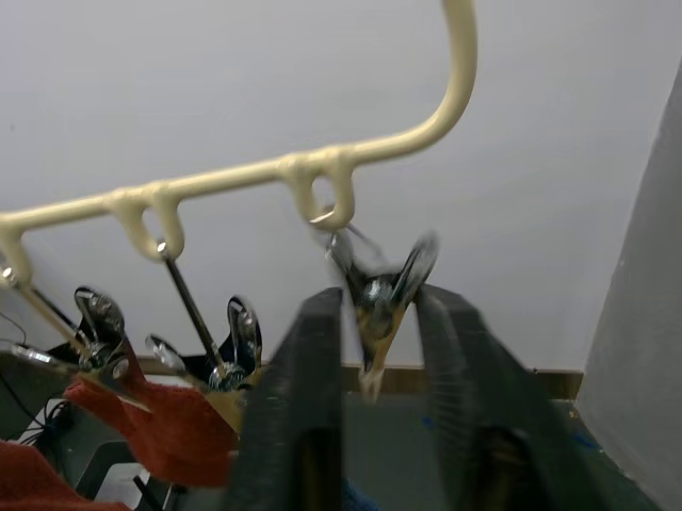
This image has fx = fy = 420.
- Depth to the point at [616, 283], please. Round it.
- About 78cm.
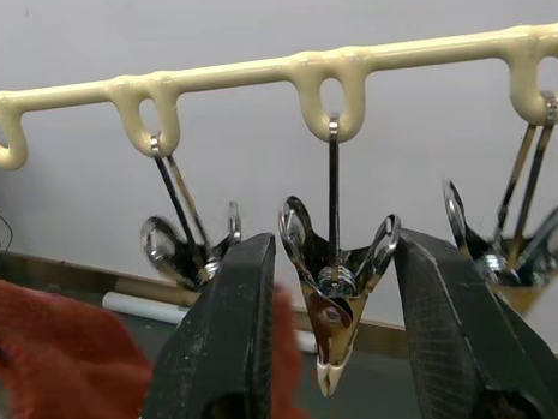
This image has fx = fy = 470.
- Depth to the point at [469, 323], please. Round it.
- About 7cm.
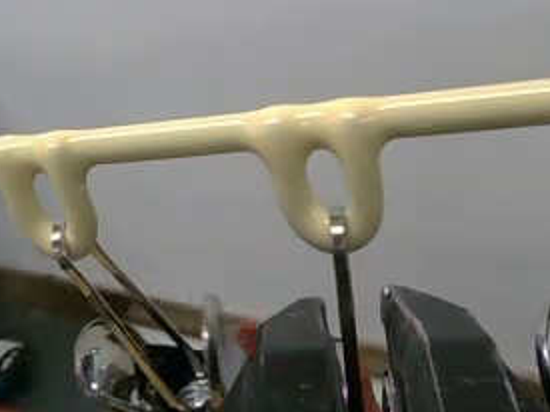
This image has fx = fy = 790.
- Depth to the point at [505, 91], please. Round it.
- About 10cm.
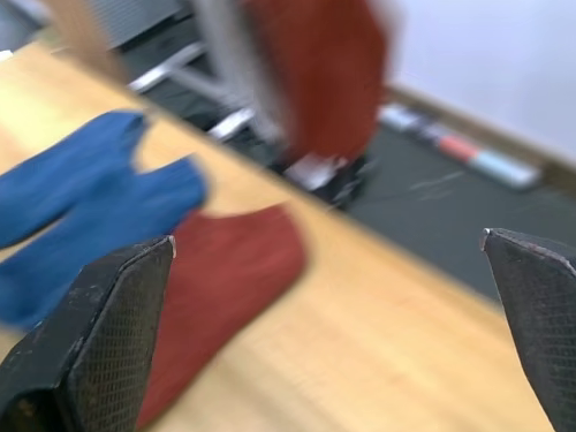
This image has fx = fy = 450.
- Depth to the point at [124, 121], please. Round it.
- About 40cm.
